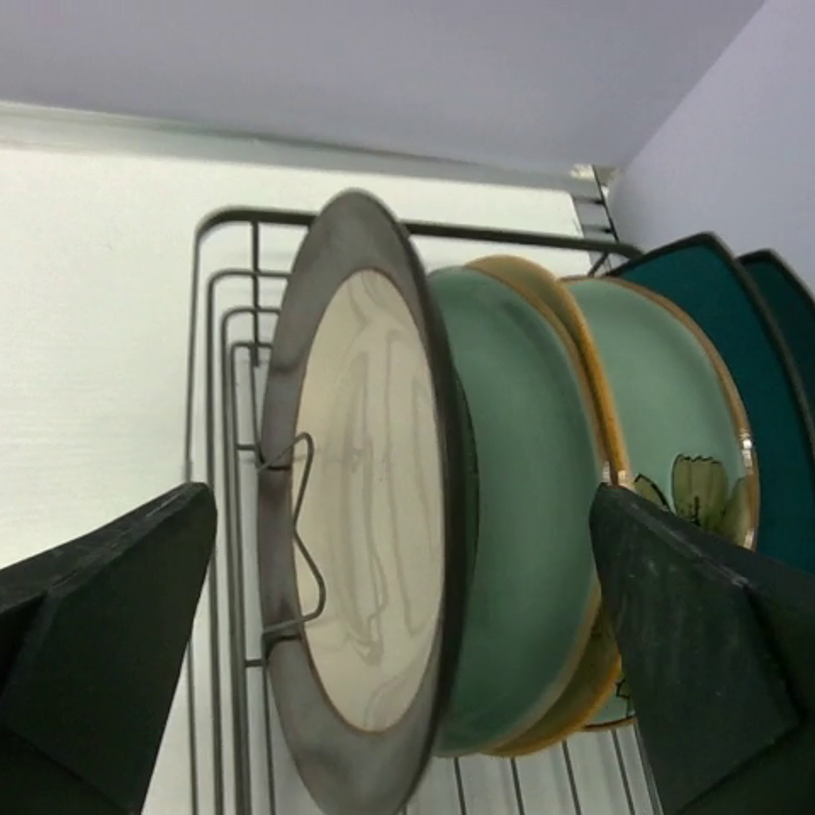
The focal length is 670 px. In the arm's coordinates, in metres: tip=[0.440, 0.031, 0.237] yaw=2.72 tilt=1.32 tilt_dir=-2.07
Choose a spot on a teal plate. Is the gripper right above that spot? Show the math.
Teal plate: pixel (693, 272)
Spot straight below the gripper: (302, 610)
Offset right in the picture ≈ 0.140 m
Offset up in the picture ≈ 0.125 m
Picture right, in the arm's axes = (cos(yaw), sin(yaw)) = (cos(2.72), sin(2.72)) = (-0.912, 0.409)
Picture up, in the arm's axes = (-sin(yaw), cos(yaw)) = (-0.409, -0.912)
Move = offset right × picture right + offset up × picture up = 0.140 × (-0.912, 0.409) + 0.125 × (-0.409, -0.912) = (-0.179, -0.057) m
Goal = tip + move = (0.440, 0.031) + (-0.179, -0.057) = (0.261, -0.026) m
Distance to move = √((-0.179)² + (-0.057)²) = 0.188 m
Lined up (within 0.02 m)? 0.188 ≥ 0.02, so no
